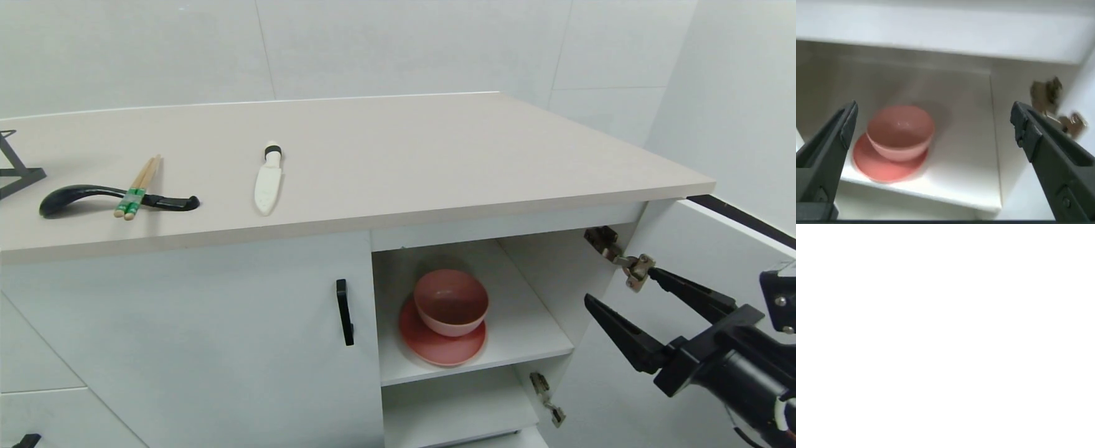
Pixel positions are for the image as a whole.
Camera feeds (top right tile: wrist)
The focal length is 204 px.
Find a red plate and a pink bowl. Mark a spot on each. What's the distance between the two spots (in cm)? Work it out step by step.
Red plate: at (886, 167), depth ≈ 40.3 cm
Pink bowl: at (900, 132), depth ≈ 46.6 cm
Difference in the image plane ≈ 6.6 cm
Depth difference = 46.6 - 40.3 = 6.3 cm
Distance = √(difference in the image plane² + depth difference²) = √(6.6² + 6.3²) = 9.1 cm
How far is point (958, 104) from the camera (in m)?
0.534
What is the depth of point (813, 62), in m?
0.733
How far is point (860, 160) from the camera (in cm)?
41.4
